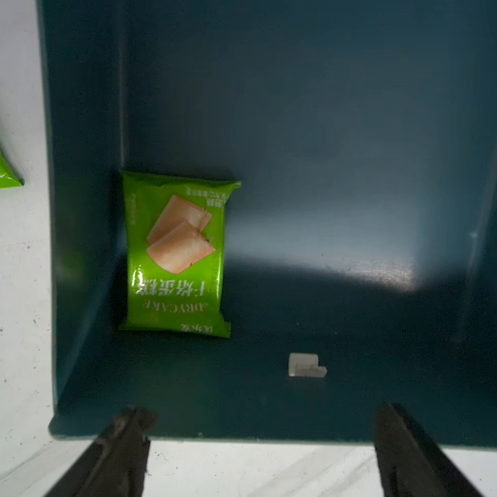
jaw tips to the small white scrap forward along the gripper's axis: 5.1cm
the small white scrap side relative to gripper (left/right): right
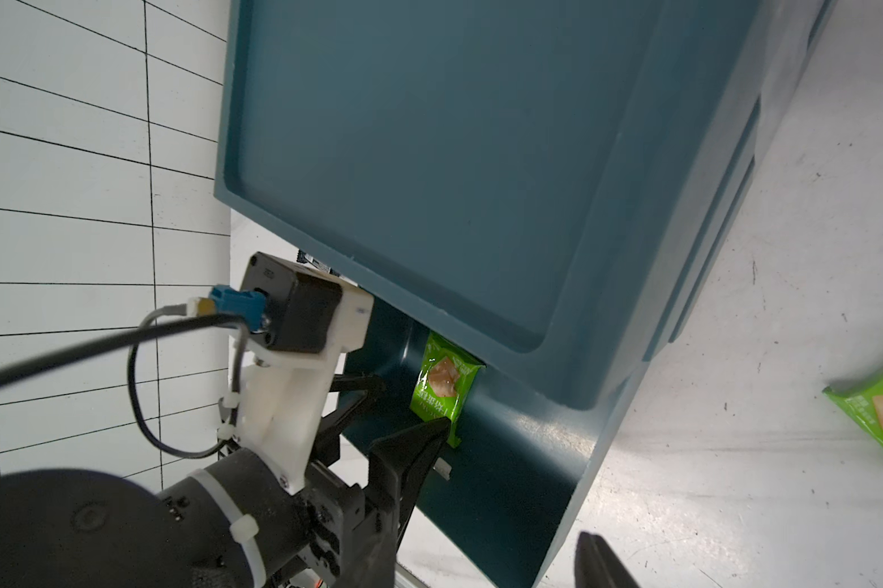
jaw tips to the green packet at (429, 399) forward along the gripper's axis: 20.7cm
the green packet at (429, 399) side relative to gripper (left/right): left
